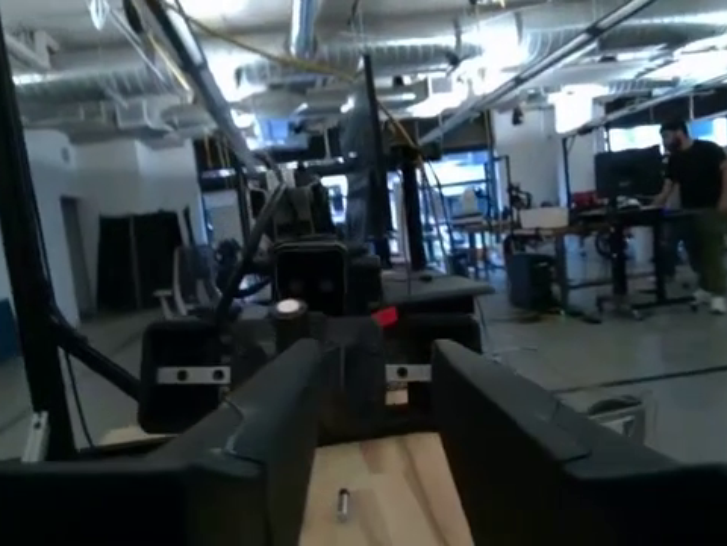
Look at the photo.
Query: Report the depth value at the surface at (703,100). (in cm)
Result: Depth: 570.1 centimeters.
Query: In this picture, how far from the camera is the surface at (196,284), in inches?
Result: Depth: 180.6 inches.
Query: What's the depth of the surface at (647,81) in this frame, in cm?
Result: I'd say 563.7 centimeters.
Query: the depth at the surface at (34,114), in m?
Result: It's 4.700 meters away.
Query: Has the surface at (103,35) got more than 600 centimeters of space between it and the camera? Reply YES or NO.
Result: NO
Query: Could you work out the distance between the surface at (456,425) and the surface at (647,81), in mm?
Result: Best guess: 6690 millimeters.
